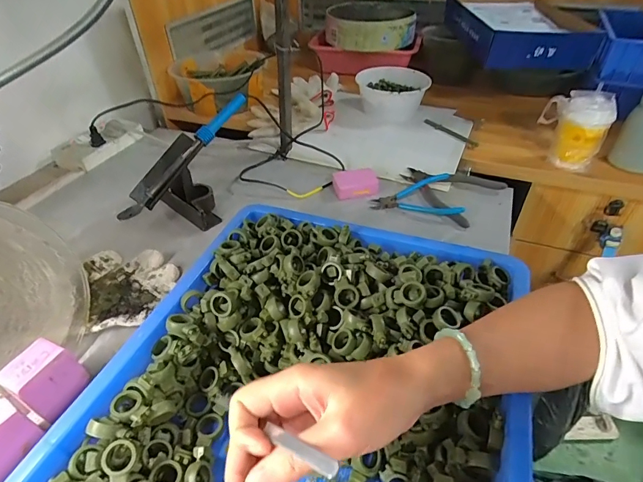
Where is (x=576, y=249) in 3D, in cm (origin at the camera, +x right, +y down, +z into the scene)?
(54.0, 1.8, 82.5)

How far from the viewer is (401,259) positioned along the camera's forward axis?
44.4 cm

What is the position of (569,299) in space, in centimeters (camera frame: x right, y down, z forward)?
(21.7, 5.1, 34.0)

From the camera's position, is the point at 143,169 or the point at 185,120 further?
the point at 185,120

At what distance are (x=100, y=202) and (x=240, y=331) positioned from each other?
1.566 feet

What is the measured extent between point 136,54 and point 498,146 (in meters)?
0.888

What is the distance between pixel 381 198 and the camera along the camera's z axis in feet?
2.243

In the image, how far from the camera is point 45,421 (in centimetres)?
40.4

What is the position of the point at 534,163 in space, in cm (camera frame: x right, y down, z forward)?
(41.5, -15.1, 75.8)

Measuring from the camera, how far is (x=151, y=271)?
56.4 cm

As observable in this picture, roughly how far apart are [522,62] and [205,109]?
2.368ft

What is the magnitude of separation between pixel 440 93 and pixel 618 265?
81.9 cm

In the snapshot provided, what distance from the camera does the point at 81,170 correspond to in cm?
80.3

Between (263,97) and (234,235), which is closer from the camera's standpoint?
(234,235)

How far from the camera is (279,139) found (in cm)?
84.7

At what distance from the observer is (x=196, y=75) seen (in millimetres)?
1050

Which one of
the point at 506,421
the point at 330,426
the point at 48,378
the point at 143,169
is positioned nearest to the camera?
the point at 330,426

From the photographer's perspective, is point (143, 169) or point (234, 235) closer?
point (234, 235)

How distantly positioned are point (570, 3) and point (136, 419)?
1351 mm

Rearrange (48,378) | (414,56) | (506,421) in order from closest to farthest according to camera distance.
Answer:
(506,421) → (48,378) → (414,56)

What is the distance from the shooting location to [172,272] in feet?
1.832

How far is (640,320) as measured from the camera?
27.6 cm

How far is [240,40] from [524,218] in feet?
3.337
